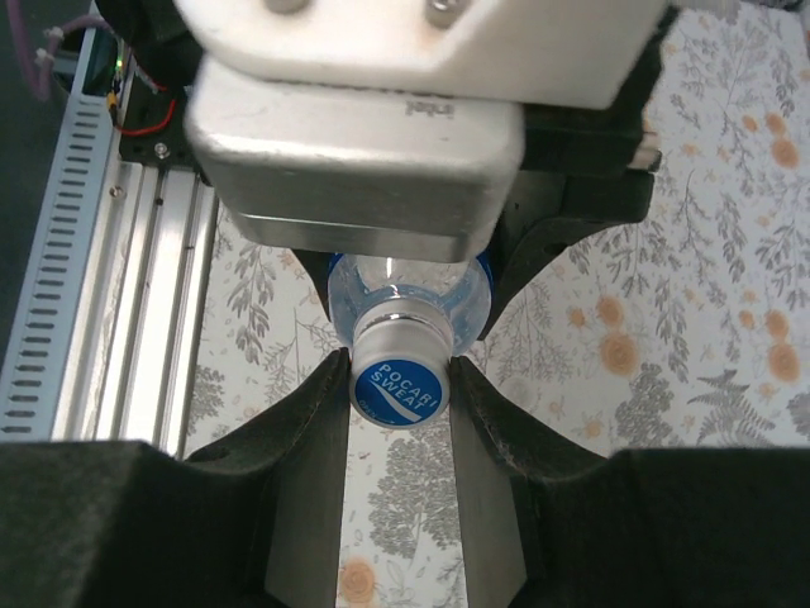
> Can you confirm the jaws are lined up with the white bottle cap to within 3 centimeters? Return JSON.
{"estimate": true}
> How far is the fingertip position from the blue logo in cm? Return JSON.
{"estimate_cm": 1.2}
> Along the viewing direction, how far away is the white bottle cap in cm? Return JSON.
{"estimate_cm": 14.0}
